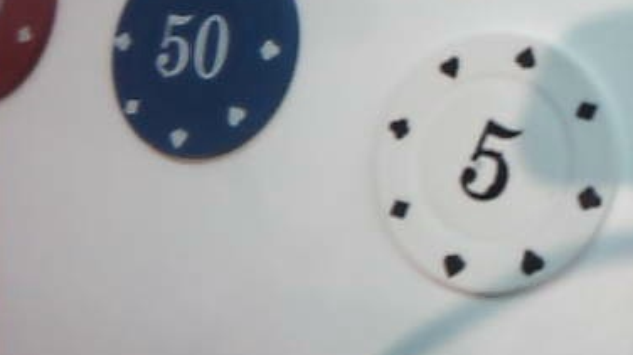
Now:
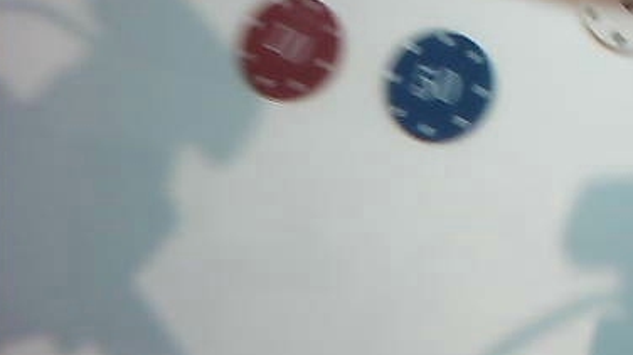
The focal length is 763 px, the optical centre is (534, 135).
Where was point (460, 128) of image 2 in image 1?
[237, 129]
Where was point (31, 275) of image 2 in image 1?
out of view
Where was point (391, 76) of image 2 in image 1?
[121, 40]
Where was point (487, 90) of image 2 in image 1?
[277, 44]
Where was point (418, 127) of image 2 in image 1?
[169, 134]
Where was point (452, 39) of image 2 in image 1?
out of view
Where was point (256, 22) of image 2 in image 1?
out of view
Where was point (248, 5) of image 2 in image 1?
out of view
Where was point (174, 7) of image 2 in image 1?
out of view
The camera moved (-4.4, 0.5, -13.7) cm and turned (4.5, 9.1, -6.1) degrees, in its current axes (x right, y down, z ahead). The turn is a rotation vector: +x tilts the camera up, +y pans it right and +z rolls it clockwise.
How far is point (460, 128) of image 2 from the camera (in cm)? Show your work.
In image 1: (237, 129)
Lens distortion: small
Corrected for the turn = (237, 129) rotated by (-4.5, -9.1, 6.1) degrees = (86, 150)
Disparity in x = 86 - 460 = -374 px
Pixels from centre = 86 - 534 = -448 px
Depth = (focal length × move right - pixels from centre × move ahead) / disparity = (763 × (-4.4) - (-448) × (-13.7)) / (-374) = (-3357.2 - 6137.6) / (-374) = -9494.8 / (-374) = 25.4 cm
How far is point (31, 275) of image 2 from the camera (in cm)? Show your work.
In image 1: out of view, so can't triangulate
Depth ≈ 27.5 cm
